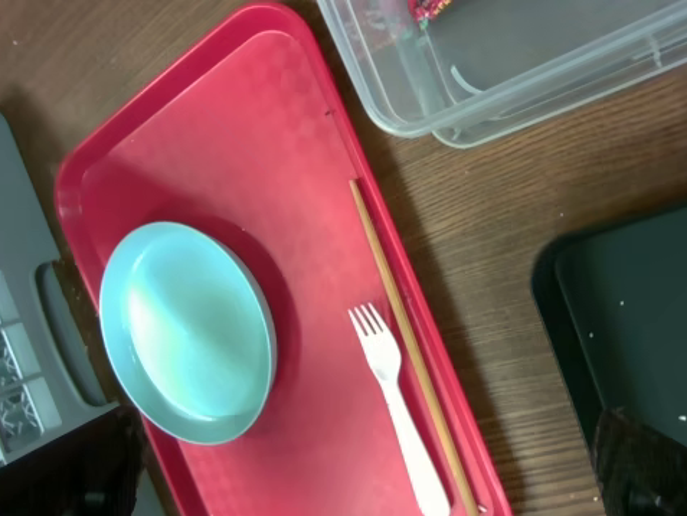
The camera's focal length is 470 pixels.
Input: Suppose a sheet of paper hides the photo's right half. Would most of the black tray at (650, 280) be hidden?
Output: yes
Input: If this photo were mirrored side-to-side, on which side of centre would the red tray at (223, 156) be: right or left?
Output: right
